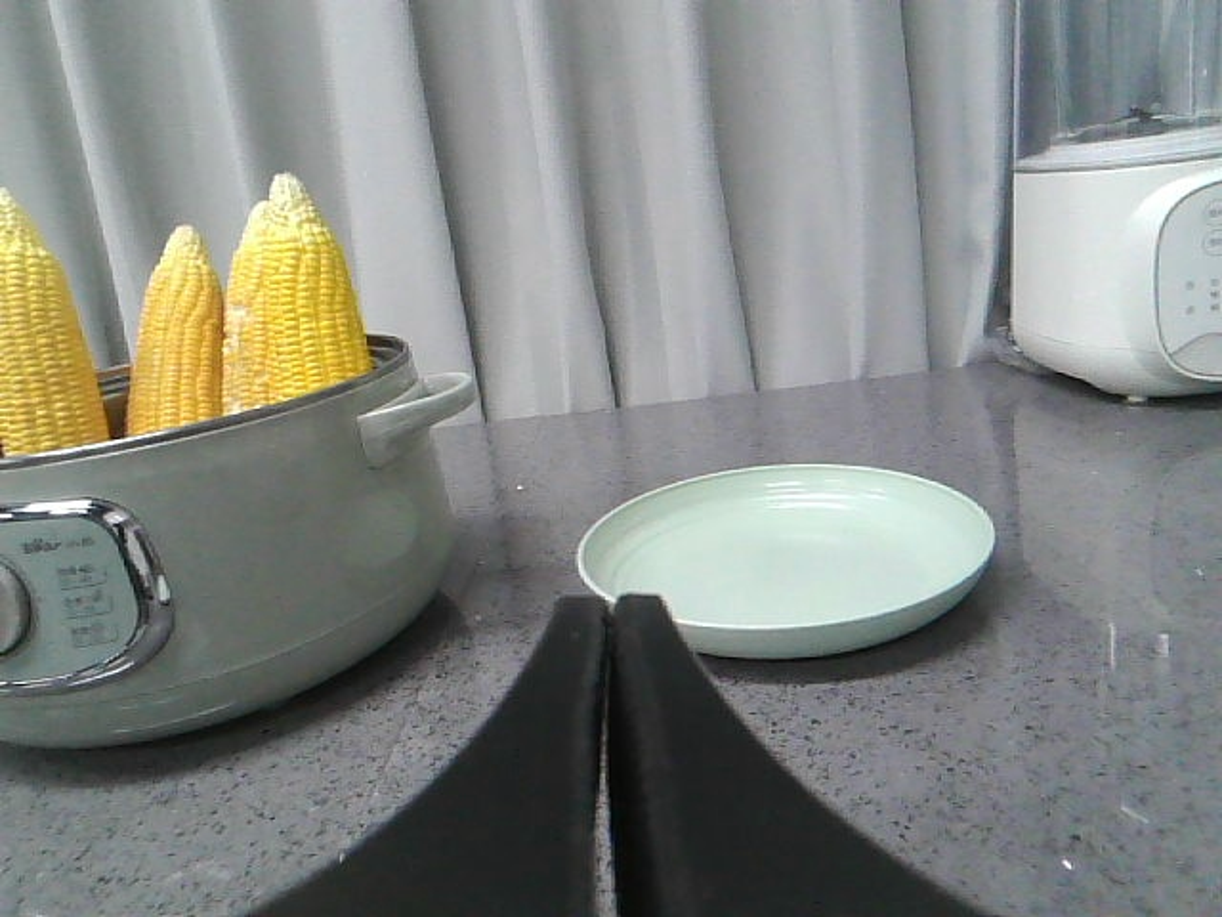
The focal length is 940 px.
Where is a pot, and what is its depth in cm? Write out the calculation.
Location: (197, 572)
Edges: (191, 424), (282, 698)
Span in the image = √((282 − 191)² + (698 − 424)²) = 289 px
True span ≈ 12.2 cm
Depth = focal length × true span / span in the image = 940 × 12.2 / 289 = 39.7 cm
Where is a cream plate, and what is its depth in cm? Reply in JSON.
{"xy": [774, 562], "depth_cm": 48.6}
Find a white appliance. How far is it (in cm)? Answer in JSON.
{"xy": [1117, 86], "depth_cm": 72.7}
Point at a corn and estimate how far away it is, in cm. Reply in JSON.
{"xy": [176, 371], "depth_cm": 51.6}
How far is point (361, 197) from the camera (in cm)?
83.0
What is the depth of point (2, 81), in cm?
83.7
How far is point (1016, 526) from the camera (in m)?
0.507
